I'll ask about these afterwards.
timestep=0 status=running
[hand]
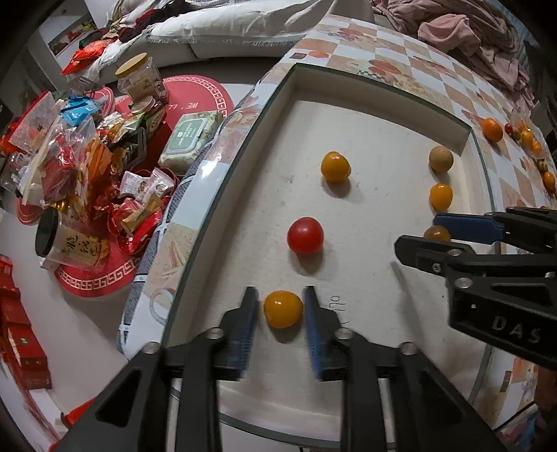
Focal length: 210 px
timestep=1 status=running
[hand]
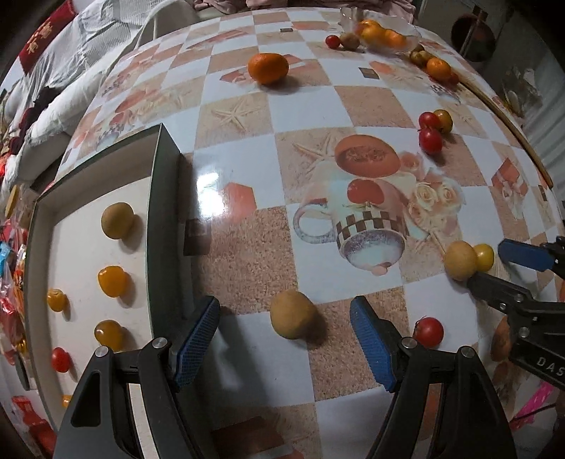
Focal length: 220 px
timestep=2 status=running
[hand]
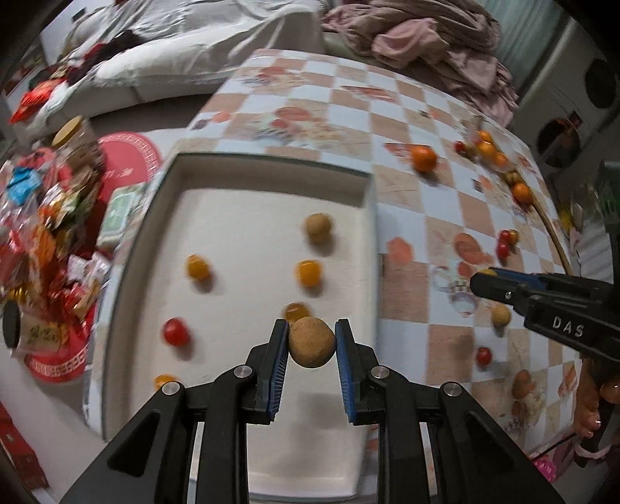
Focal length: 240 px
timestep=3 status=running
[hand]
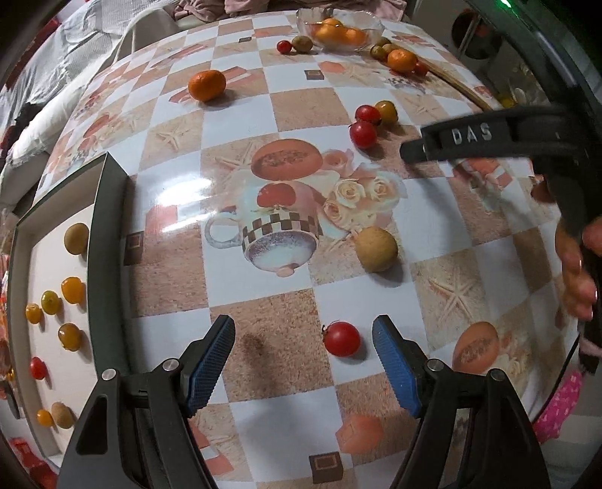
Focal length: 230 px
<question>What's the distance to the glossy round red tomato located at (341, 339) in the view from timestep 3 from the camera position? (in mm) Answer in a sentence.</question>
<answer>The camera is separated from the glossy round red tomato located at (341, 339) in the view from timestep 3 by 115 mm.</answer>
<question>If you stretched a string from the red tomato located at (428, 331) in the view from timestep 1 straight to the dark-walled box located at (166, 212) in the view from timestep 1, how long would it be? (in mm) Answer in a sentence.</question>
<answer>The distance from the red tomato located at (428, 331) in the view from timestep 1 to the dark-walled box located at (166, 212) in the view from timestep 1 is 174 mm.</answer>
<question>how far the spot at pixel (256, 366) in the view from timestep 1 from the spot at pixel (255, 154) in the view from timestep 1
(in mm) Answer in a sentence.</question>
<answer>The actual distance between the spot at pixel (256, 366) in the view from timestep 1 and the spot at pixel (255, 154) in the view from timestep 1 is close to 144 mm.</answer>
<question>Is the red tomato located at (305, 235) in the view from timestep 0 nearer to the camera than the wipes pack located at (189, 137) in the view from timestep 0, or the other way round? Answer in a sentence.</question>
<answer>Looking at the wipes pack located at (189, 137) in the view from timestep 0 and the red tomato located at (305, 235) in the view from timestep 0, what sits nearer the lens is the red tomato.</answer>
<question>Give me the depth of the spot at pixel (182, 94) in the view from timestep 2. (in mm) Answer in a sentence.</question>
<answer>The spot at pixel (182, 94) in the view from timestep 2 appears at a camera distance of 858 mm.</answer>
